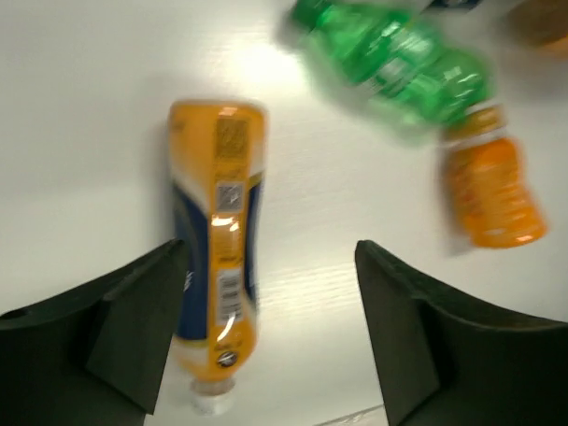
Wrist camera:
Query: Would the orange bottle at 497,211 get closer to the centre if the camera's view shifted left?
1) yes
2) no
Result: 2
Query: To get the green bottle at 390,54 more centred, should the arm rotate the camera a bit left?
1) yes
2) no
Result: 2
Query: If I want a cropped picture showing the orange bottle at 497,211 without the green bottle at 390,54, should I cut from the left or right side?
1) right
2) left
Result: 2
